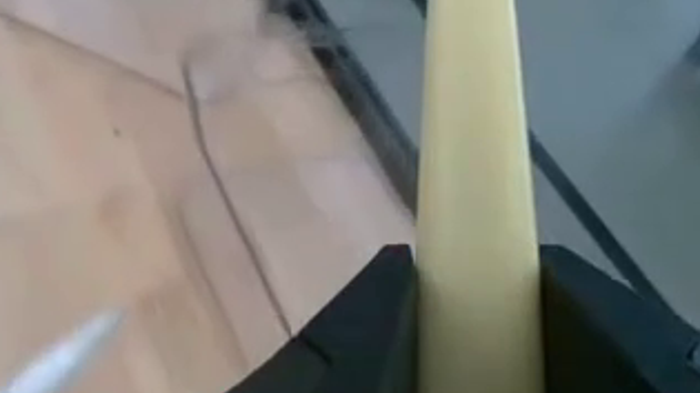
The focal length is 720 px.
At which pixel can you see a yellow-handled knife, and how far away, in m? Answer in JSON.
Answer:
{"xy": [470, 169], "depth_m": 0.099}

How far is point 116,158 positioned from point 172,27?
0.431ft

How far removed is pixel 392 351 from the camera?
0.072 meters

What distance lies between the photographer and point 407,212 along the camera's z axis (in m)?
0.486

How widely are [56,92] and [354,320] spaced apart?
1.401ft

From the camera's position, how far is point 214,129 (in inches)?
18.88

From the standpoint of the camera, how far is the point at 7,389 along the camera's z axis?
341mm

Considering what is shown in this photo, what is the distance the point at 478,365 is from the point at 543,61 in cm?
232.8

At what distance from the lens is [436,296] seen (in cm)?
9.4

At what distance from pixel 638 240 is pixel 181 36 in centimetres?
166.7

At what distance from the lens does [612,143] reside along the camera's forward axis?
2.133 m

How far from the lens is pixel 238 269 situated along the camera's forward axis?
1.372ft

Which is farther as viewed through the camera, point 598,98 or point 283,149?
point 598,98

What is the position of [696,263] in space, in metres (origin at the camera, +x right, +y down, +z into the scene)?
(0.948, 0.182, 1.918)

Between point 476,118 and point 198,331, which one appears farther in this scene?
point 198,331

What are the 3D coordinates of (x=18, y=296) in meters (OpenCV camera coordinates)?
(-0.163, 0.049, 0.371)

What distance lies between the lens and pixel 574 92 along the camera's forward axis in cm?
223.5

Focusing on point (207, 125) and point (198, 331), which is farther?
point (207, 125)
